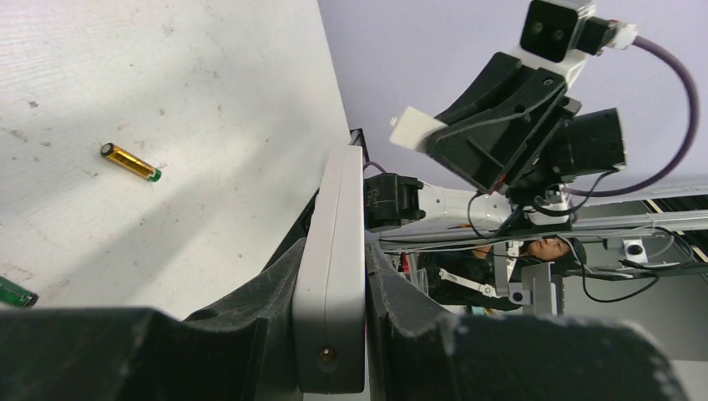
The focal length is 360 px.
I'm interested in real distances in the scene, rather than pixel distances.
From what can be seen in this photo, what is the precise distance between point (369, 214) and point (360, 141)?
34.5 cm

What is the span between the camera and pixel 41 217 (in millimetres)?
201

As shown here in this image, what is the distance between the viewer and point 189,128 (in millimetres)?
319

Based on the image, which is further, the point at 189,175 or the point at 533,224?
the point at 533,224

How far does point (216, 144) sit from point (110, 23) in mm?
128

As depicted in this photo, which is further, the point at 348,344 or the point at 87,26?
the point at 87,26

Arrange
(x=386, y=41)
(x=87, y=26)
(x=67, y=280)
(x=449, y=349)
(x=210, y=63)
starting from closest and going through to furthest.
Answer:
1. (x=449, y=349)
2. (x=67, y=280)
3. (x=87, y=26)
4. (x=210, y=63)
5. (x=386, y=41)

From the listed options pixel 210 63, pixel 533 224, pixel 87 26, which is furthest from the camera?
pixel 533 224

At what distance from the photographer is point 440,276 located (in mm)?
1575

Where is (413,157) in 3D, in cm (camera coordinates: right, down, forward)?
(14.6, -11.2, 85.7)

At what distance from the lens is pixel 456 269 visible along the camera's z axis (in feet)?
5.37

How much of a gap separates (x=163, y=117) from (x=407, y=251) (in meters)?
0.75

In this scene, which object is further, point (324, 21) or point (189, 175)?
point (324, 21)

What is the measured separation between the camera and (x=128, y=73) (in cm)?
26.4

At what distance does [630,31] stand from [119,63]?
374 mm

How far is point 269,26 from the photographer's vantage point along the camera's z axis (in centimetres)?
47.9

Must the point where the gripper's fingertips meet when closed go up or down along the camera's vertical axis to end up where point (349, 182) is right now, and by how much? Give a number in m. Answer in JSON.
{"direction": "up", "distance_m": 0.027}

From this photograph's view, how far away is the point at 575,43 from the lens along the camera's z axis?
0.27 metres

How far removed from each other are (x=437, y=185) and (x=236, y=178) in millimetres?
599

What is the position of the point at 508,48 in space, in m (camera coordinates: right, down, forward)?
(0.304, -0.303, 0.696)

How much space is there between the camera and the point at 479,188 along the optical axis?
0.917 feet

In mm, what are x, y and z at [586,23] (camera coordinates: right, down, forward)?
(174, -134, 264)

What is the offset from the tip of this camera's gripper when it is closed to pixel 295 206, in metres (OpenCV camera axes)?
(-0.073, -0.014, 0.355)

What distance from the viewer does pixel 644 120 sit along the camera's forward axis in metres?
0.76

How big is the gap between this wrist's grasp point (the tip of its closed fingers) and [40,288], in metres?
0.18

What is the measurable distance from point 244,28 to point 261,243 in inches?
9.86

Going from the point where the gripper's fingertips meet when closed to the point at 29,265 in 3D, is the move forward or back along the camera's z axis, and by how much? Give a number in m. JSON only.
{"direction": "forward", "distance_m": 0.044}
